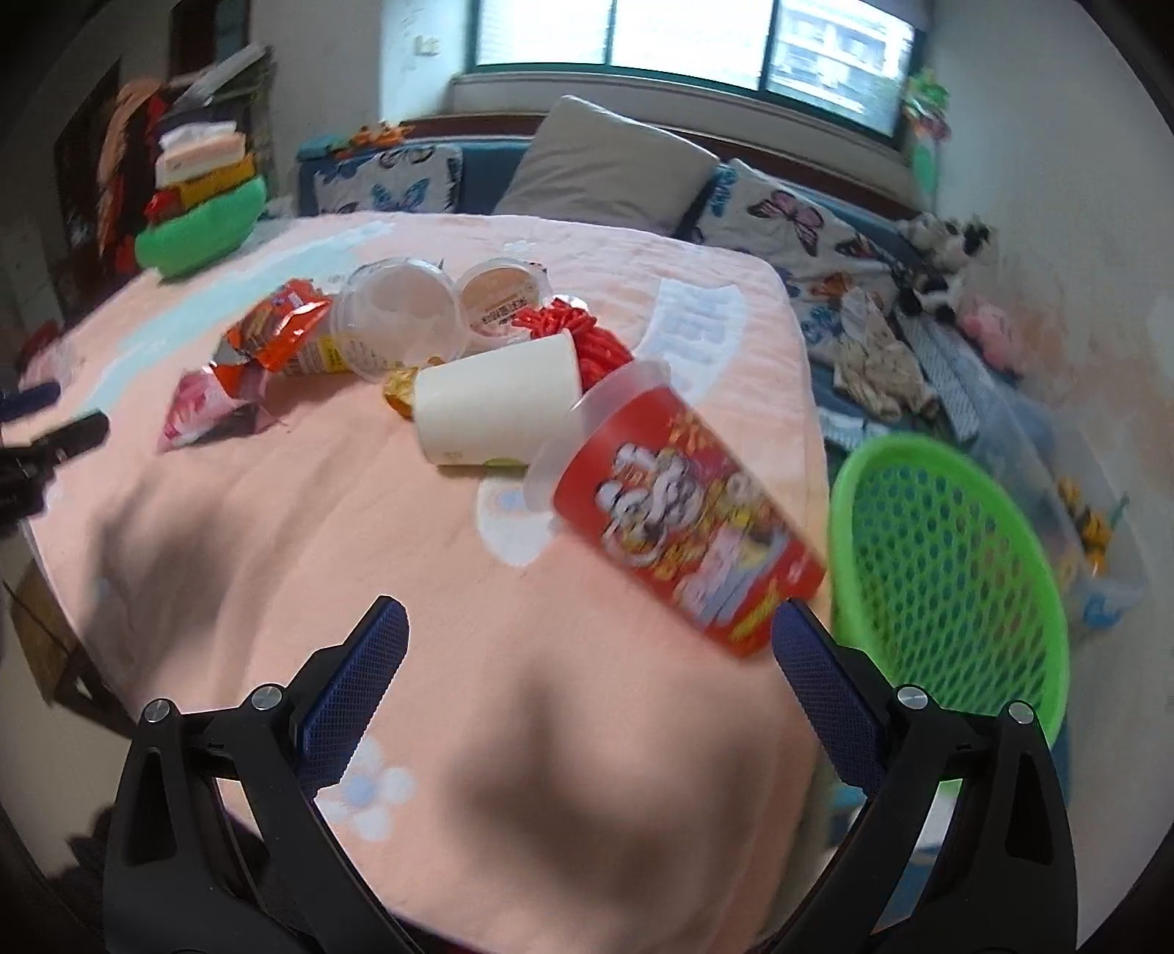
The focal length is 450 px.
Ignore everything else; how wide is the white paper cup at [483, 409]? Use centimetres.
Somewhere near 5.8 cm.
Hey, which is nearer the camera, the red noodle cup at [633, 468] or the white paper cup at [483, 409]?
The red noodle cup sits closer.
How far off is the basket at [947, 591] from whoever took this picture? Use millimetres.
Maybe 323 mm.
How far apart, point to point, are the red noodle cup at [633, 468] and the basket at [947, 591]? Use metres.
Best guess: 0.380 m.
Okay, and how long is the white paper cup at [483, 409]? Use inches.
3.3 in end to end.
